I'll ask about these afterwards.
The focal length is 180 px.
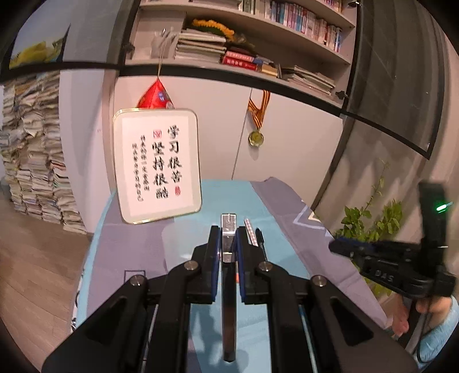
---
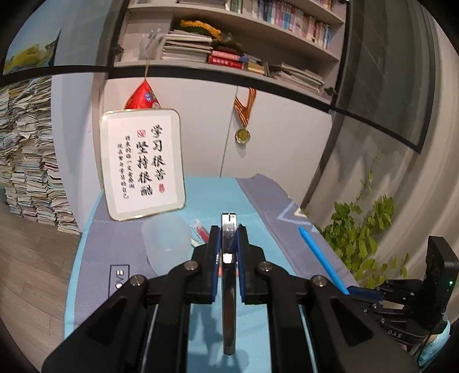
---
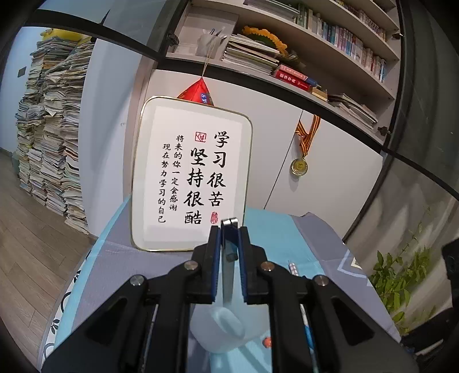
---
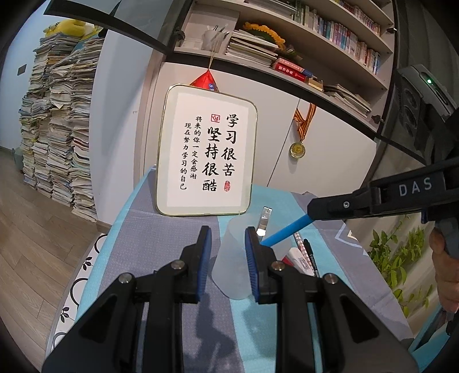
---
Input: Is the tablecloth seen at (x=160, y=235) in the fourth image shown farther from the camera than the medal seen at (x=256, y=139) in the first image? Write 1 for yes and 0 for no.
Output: 0
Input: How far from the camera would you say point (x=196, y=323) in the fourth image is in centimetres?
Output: 15.5
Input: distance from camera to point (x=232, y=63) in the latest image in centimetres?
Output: 51.4
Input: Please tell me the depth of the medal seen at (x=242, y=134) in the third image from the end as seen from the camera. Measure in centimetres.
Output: 69.3
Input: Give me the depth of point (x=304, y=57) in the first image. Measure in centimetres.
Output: 75.8
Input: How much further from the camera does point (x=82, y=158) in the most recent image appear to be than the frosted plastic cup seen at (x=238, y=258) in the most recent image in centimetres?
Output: 46.6
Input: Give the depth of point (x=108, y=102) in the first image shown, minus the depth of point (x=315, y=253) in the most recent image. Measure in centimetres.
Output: 15.5
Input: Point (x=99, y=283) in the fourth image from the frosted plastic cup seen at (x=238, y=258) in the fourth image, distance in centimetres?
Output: 17.7
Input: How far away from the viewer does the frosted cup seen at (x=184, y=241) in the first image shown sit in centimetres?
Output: 33.6
